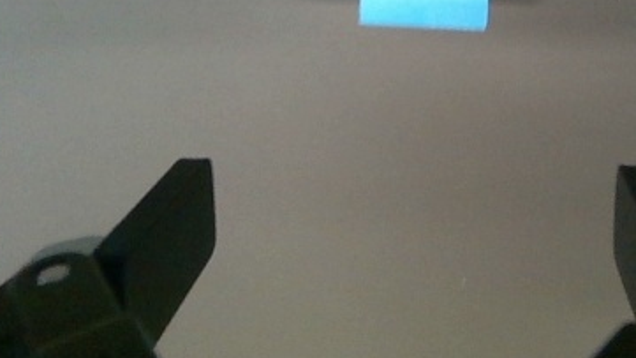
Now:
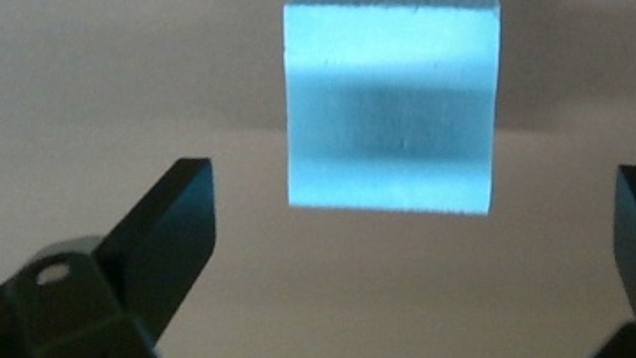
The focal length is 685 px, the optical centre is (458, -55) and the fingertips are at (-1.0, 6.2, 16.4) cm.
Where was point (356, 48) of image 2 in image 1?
out of view
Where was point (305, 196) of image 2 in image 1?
[371, 17]
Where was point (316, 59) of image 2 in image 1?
out of view
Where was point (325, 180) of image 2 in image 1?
[383, 8]
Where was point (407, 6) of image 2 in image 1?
out of view
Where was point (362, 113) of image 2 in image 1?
out of view
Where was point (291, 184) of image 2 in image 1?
[362, 12]
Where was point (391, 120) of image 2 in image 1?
out of view
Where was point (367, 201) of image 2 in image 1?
[408, 22]
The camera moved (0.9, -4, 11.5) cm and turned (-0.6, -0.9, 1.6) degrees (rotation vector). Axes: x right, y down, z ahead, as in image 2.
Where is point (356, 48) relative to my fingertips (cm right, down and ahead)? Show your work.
Same point in image 1: out of view, so can't triangulate
Estimated depth ≈ 18.0 cm
Right of the camera = (x - centre x) × depth / focal length = (356 - 458) × 18.0 / 685 = -2.7 cm
Down from the camera = (y - centre y) × depth / focal length = (48 - (-55)) × 18.0 / 685 = 2.7 cm
From the fingertips = (right, down, depth) - fingertips = (-2.7, 2.7, 18.0) - (-1.0, 6.2, 16.4) = (-1.7, -3.5, 1.6) cm
Between the fingers? no
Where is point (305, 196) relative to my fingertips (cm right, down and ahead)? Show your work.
Same point in image 1: (371, 17)
Lens distortion: small
Without the rotation = (371, 17) rotated by (0.6, 0.9, -1.6) degrees = (384, 12)
Disparity in y = 12 - 196 = -184 px
Pixels from centre = 12 - (-55) = 67 px
Depth = (focal length × move down - pixels from centre × move ahead) / disparity = (685 × (-4) - 67 × 11.5) / (-184) = (-2740 - 770.5) / (-184) = -3510.5 / (-184) = 19.1 cm
Right of the camera = (x - centre x) × depth / focal length = (305 - 458) × 19.1 / 685 = -4.3 cm
Down from the camera = (y - centre y) × depth / focal length = (196 - (-55)) × 19.1 / 685 = 7.0 cm
From the fingertips = (right, down, depth) - fingertips = (-4.3, 7.0, 19.1) - (-1.0, 6.2, 16.4) = (-3.3, 0.8, 2.7) cm
Between the fingers? no
